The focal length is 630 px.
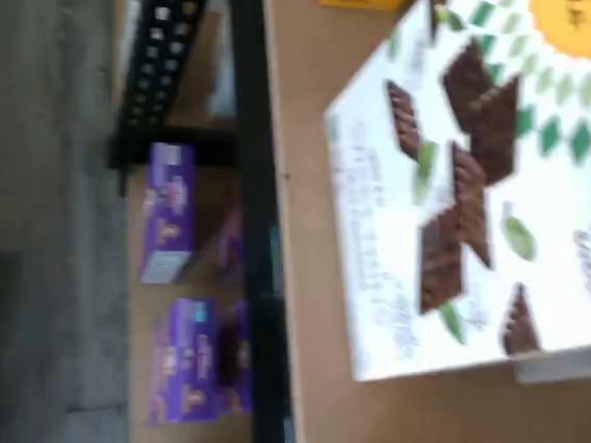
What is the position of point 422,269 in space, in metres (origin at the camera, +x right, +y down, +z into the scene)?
(0.049, 0.019, 0.241)

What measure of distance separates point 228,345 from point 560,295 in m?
0.701

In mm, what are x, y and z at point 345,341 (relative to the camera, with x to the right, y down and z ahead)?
(24, 58, 303)

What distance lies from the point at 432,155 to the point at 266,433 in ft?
0.575

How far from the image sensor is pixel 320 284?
1.012 feet

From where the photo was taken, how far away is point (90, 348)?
0.955 meters

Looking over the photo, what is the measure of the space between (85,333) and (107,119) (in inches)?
14.11

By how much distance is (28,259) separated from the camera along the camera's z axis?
0.964m

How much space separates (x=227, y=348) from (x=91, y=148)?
1.412ft

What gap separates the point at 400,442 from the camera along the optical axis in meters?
0.297

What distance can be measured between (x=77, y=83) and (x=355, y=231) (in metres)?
0.905

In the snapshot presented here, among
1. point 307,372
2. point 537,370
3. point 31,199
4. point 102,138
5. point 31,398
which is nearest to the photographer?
point 307,372

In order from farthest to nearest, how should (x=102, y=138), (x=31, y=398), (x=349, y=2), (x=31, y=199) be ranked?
(x=102, y=138) → (x=31, y=199) → (x=31, y=398) → (x=349, y=2)

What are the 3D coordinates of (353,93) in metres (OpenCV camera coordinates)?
(0.028, -0.061, 0.302)

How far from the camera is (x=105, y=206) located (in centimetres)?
102.8

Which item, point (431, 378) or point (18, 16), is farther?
point (18, 16)

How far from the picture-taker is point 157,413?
81.3 centimetres

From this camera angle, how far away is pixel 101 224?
1018mm

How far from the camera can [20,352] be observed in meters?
0.921

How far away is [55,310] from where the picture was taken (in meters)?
0.954

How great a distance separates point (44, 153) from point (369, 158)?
33.76 inches

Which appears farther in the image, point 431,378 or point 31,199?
point 31,199
